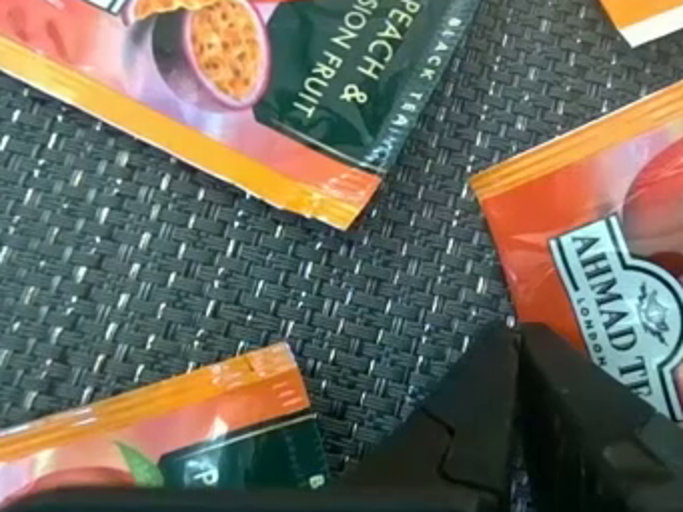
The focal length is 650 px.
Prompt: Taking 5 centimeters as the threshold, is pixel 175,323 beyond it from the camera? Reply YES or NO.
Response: YES

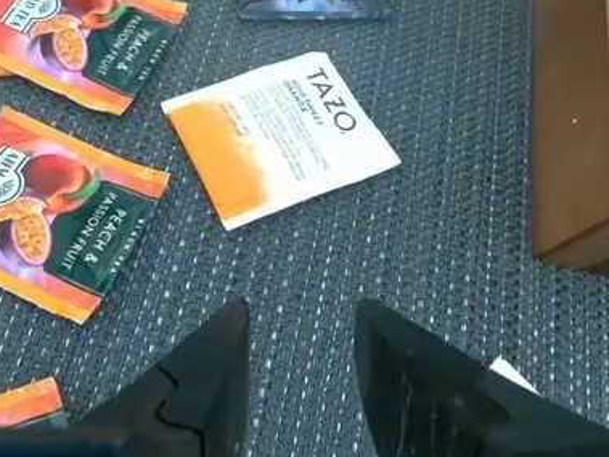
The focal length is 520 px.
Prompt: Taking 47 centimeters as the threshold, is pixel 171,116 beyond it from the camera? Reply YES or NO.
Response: NO

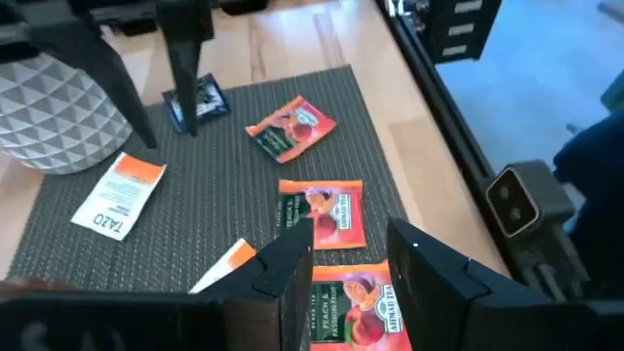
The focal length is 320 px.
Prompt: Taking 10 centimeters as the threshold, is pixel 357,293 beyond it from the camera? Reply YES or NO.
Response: YES

